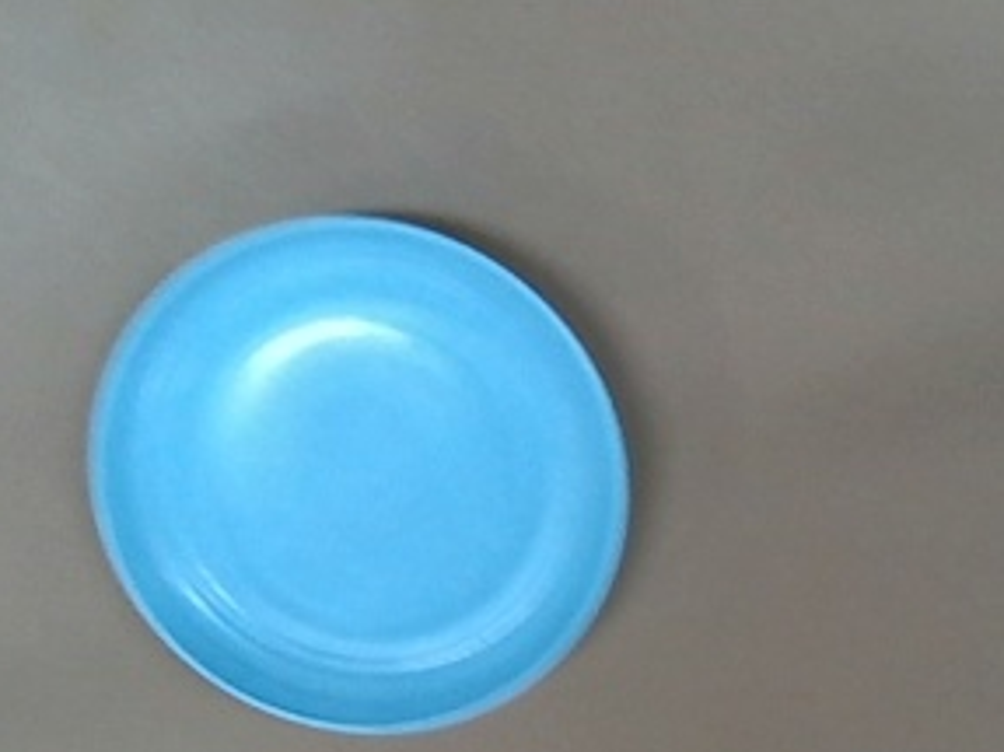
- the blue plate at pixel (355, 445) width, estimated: 19.7 centimeters
